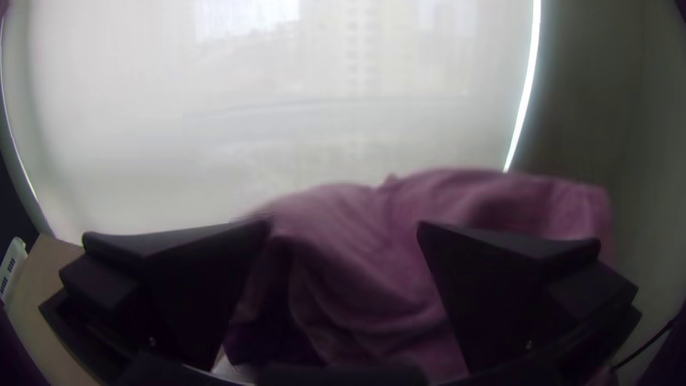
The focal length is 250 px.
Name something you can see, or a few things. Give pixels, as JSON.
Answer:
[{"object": "pink garment", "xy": [372, 249]}]

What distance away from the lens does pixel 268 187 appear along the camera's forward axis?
489mm

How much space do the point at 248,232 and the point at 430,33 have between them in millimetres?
417

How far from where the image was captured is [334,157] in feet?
1.531

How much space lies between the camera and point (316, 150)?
45.7 centimetres

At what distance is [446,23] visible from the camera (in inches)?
13.87

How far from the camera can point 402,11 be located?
0.341 m

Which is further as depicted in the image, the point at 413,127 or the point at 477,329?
the point at 413,127

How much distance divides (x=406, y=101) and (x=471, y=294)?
0.399m

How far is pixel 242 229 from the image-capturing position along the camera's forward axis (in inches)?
3.17

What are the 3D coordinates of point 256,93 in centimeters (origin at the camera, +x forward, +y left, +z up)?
(38.9, 14.8, 11.9)

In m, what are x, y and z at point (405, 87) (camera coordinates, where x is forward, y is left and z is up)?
(0.411, -0.109, 0.135)

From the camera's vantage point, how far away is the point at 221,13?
30.8 centimetres

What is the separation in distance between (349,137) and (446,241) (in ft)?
1.246

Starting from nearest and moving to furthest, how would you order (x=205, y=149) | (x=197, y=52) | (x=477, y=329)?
(x=477, y=329) < (x=197, y=52) < (x=205, y=149)

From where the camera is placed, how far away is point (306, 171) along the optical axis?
18.77 inches

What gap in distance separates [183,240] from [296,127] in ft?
1.275

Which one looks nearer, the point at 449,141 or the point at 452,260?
the point at 452,260
